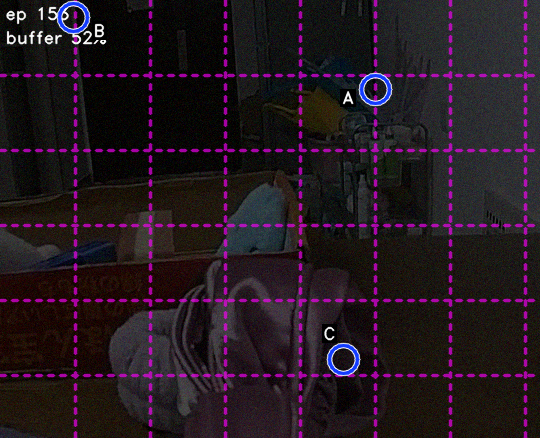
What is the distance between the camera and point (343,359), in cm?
Its depth is about 14 cm.
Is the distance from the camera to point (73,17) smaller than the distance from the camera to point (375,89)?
no
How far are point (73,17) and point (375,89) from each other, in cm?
My estimate is 274 cm.
